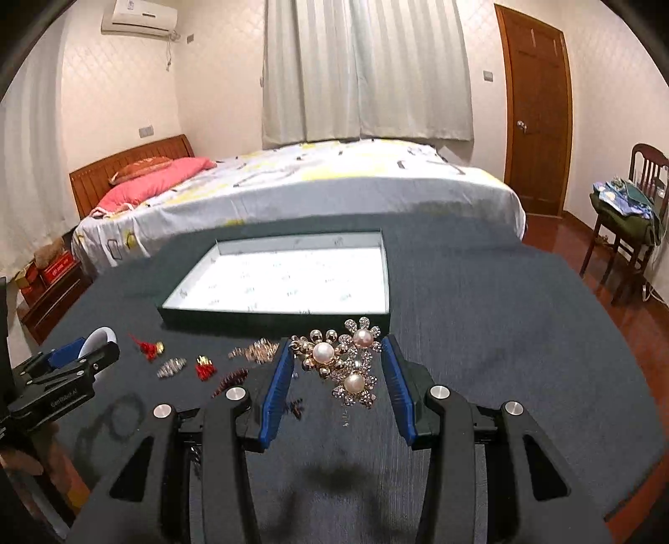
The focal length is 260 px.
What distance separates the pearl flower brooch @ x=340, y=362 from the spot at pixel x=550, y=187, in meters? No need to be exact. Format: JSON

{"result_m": 2.75}

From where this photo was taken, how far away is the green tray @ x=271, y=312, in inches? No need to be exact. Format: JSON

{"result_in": 11}

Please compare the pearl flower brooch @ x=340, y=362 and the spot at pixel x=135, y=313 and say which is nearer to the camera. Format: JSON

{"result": "pearl flower brooch @ x=340, y=362"}

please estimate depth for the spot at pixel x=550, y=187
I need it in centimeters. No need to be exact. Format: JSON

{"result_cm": 171}

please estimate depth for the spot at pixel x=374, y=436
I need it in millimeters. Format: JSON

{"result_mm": 189}

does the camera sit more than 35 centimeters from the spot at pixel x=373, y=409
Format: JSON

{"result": false}

